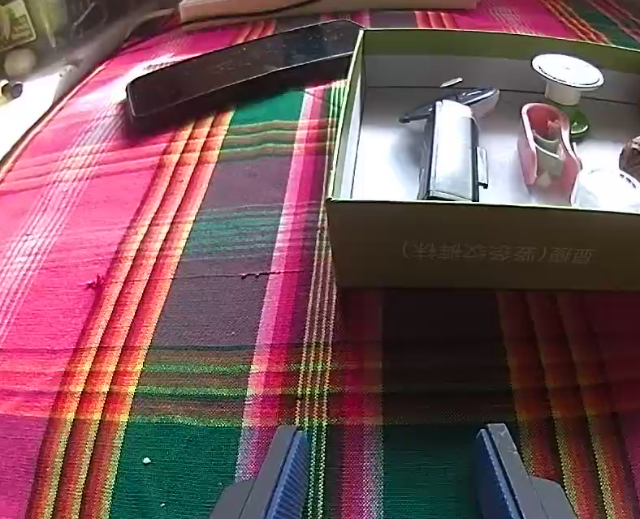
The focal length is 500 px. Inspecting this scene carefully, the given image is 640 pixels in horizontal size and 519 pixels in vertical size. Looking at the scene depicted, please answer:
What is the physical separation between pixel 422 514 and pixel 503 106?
20.3 cm

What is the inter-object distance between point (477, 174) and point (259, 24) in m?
0.304

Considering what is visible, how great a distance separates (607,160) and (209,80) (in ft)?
0.720

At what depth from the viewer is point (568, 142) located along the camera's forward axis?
0.184 meters

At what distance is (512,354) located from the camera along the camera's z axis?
0.138 m

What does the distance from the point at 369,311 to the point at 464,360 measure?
3.4cm

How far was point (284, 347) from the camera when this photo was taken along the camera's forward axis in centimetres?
15.1

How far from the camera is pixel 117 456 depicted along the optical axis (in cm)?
13.0

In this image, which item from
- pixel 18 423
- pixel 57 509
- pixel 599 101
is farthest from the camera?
pixel 599 101

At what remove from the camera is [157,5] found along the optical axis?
1.790ft

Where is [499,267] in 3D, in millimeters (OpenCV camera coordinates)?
(56, 2, 148)

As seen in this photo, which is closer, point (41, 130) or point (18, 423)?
point (18, 423)

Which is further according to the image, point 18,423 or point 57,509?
point 18,423

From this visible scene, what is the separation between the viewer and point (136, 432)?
0.445ft

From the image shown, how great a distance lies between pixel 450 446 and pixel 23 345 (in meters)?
0.155

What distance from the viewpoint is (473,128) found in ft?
0.594

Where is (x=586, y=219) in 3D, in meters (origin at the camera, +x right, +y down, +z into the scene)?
(0.075, -0.013, 0.129)

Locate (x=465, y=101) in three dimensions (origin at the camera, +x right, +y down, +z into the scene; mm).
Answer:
(59, -68, 198)

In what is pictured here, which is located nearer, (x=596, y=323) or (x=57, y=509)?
(x=57, y=509)

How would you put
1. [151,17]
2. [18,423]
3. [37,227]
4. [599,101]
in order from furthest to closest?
[151,17] > [599,101] > [37,227] > [18,423]

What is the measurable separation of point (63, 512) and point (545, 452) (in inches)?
5.43

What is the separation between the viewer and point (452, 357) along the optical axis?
5.56 inches

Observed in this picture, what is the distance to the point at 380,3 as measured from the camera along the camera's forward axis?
1.256 ft
